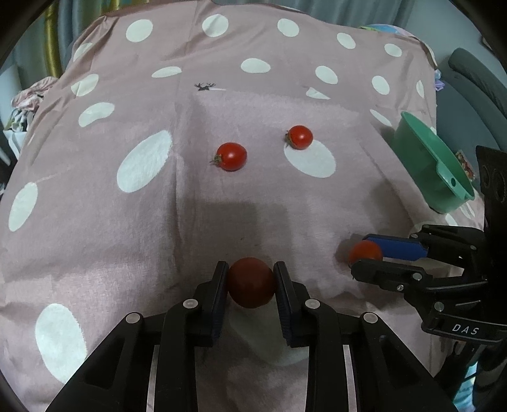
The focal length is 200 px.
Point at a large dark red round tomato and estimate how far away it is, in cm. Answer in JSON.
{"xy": [250, 279], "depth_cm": 10.1}
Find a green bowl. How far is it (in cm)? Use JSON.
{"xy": [414, 153], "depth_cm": 20.0}
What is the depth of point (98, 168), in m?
0.158
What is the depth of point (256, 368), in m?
0.079
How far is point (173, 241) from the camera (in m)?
0.113
